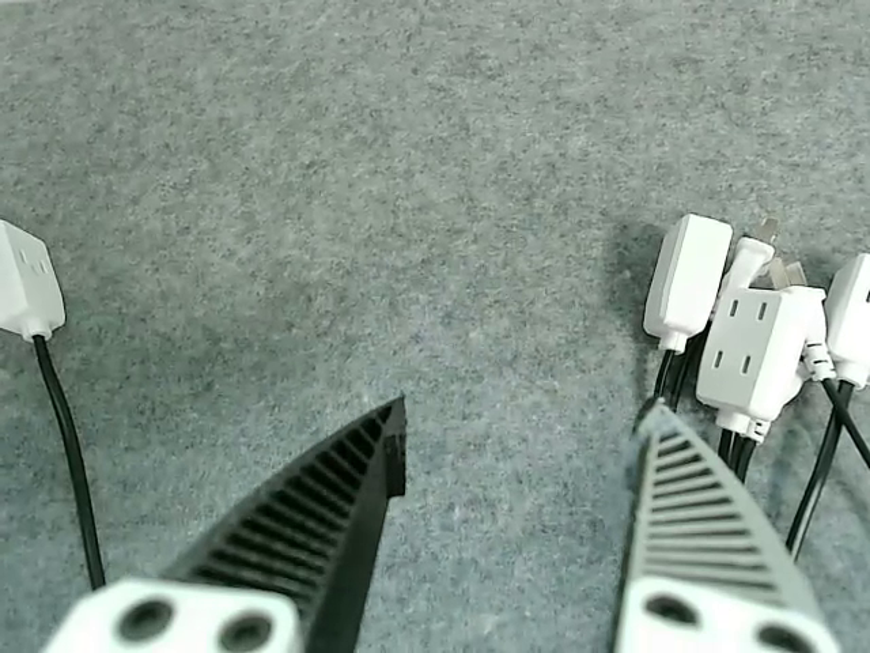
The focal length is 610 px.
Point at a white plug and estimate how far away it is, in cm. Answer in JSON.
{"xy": [847, 306], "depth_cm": 24.7}
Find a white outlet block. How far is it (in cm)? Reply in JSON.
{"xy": [756, 339], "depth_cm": 23.2}
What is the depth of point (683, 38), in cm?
31.8
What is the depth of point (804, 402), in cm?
25.5
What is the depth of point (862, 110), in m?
0.300
